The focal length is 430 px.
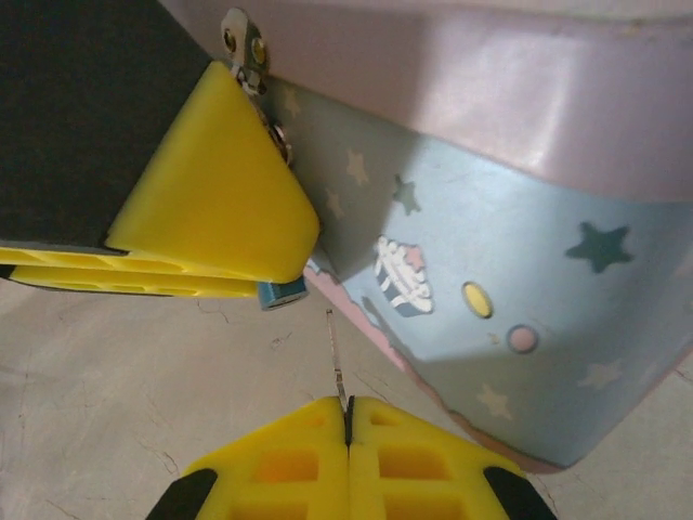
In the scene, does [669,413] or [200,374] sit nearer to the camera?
[669,413]

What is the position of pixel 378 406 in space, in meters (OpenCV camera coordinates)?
(0.007, 0.029, 0.084)

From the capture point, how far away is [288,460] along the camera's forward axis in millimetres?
73

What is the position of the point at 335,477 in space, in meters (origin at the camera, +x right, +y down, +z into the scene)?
(-0.001, 0.032, 0.062)

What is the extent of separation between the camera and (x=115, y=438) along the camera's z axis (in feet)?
0.699

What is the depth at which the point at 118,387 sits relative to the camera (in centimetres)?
23.2

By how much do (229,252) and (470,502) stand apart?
0.177 ft

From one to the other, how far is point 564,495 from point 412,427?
0.075 m

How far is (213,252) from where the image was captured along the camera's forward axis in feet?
0.242

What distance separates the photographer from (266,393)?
184 mm

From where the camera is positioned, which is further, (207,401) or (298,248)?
(207,401)

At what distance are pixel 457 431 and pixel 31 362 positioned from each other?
0.953ft

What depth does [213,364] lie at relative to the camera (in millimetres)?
208

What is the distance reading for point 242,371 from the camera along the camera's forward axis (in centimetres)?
19.7

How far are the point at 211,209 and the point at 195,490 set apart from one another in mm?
43

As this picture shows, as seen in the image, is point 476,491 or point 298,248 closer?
point 476,491

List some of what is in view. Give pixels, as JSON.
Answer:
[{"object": "tin", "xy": [521, 249]}, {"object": "key", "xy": [337, 364]}, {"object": "little bare-metal hasp", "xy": [245, 43]}, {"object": "padlock", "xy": [280, 293]}]

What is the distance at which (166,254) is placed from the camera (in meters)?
0.068
